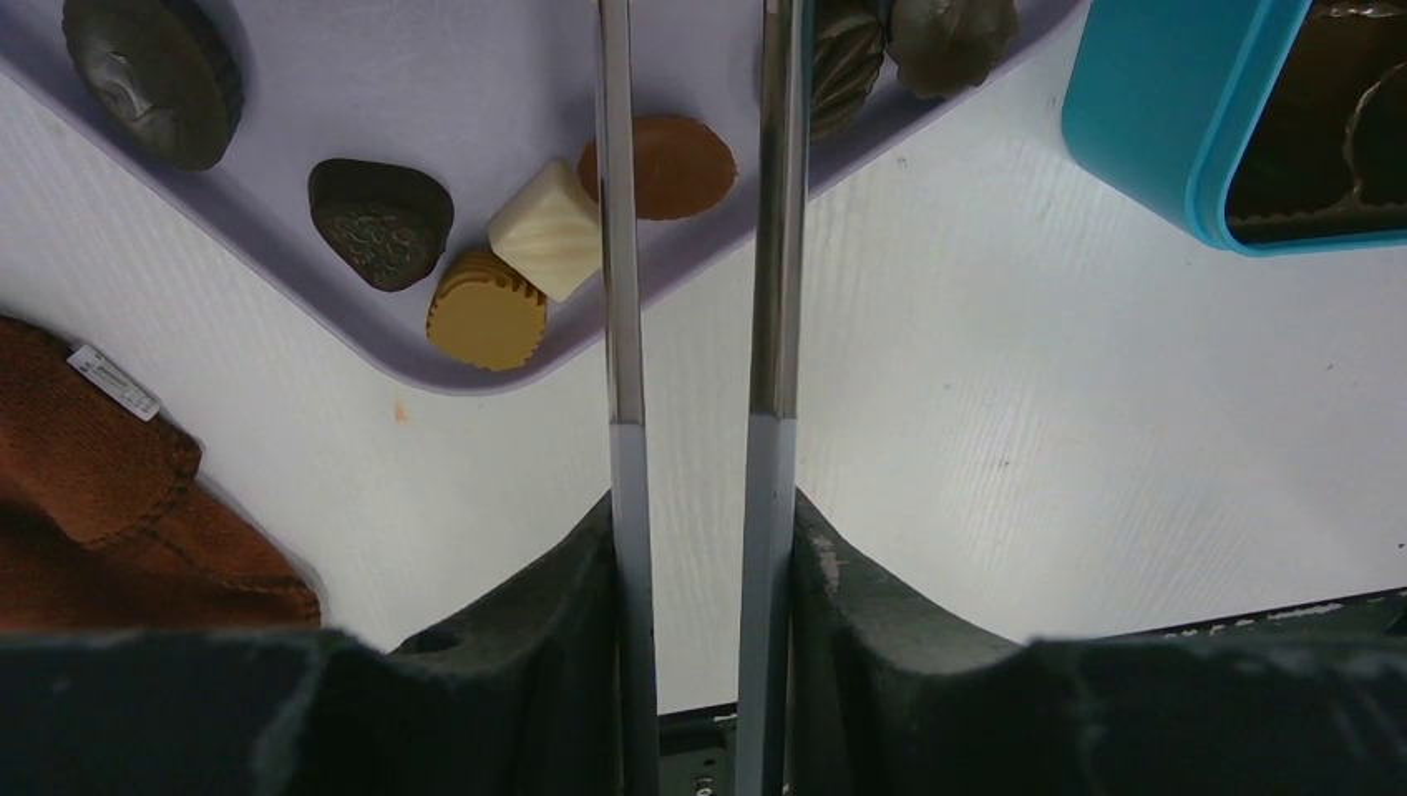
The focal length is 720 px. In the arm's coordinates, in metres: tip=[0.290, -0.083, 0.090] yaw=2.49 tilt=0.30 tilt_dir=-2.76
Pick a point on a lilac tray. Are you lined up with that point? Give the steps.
Lilac tray: pixel (442, 87)
Going straight down, the gripper lands at: (663, 306)
Offset right in the picture ≈ -0.050 m
Offset up in the picture ≈ 0.065 m
Picture right, in the arm's axes = (cos(yaw), sin(yaw)) = (cos(2.49), sin(2.49)) = (-0.795, 0.606)
Picture up, in the arm's axes = (-sin(yaw), cos(yaw)) = (-0.606, -0.795)
Move = offset right × picture right + offset up × picture up = -0.050 × (-0.795, 0.606) + 0.065 × (-0.606, -0.795) = (0.000, -0.082) m
Goal = tip + move = (0.290, -0.083) + (0.000, -0.082) = (0.290, -0.165) m
Length of the move = √(0.000² + (-0.082)²) = 0.082 m
Lined up (within 0.02 m)? 0.082 ≥ 0.02, so no
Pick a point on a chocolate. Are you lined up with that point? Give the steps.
Chocolate: pixel (384, 208)
Going straight down, the gripper lands at: (663, 306)
Offset right in the picture ≈ -0.066 m
Offset up in the picture ≈ 0.042 m
Picture right, in the arm's axes = (cos(yaw), sin(yaw)) = (cos(2.49), sin(2.49)) = (-0.795, 0.606)
Picture up, in the arm's axes = (-sin(yaw), cos(yaw)) = (-0.606, -0.795)
Move = offset right × picture right + offset up × picture up = -0.066 × (-0.795, 0.606) + 0.042 × (-0.606, -0.795) = (0.027, -0.073) m
Goal = tip + move = (0.290, -0.083) + (0.027, -0.073) = (0.317, -0.156) m
Length of the move = √(0.027² + (-0.073)²) = 0.078 m
Lined up (within 0.02 m)? 0.078 ≥ 0.02, so no
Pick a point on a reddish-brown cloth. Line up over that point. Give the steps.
Reddish-brown cloth: pixel (130, 554)
Going straight down, the gripper lands at: (663, 306)
Offset right in the picture ≈ -0.175 m
Offset up in the picture ≈ -0.069 m
Picture right, in the arm's axes = (cos(yaw), sin(yaw)) = (cos(2.49), sin(2.49)) = (-0.795, 0.606)
Picture up, in the arm's axes = (-sin(yaw), cos(yaw)) = (-0.606, -0.795)
Move = offset right × picture right + offset up × picture up = -0.175 × (-0.795, 0.606) + (-0.069) × (-0.606, -0.795) = (0.181, -0.051) m
Goal = tip + move = (0.290, -0.083) + (0.181, -0.051) = (0.471, -0.134) m
Length of the move = √(0.181² + (-0.051)²) = 0.188 m
Lined up before the move (within 0.02 m)? 0.188 ≥ 0.02, so no
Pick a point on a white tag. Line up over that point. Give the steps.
White tag: pixel (90, 364)
Going straight down, the gripper lands at: (663, 306)
Offset right in the picture ≈ -0.155 m
Offset up in the picture ≈ 0.000 m
Picture right, in the arm's axes = (cos(yaw), sin(yaw)) = (cos(2.49), sin(2.49)) = (-0.795, 0.606)
Picture up, in the arm's axes = (-sin(yaw), cos(yaw)) = (-0.606, -0.795)
Move = offset right × picture right + offset up × picture up = -0.155 × (-0.795, 0.606) + 0.000 × (-0.606, -0.795) = (0.123, -0.094) m
Goal = tip + move = (0.290, -0.083) + (0.123, -0.094) = (0.413, -0.177) m
Length of the move = √(0.123² + (-0.094)²) = 0.155 m
Lined up before the move (within 0.02 m)? 0.155 ≥ 0.02, so no
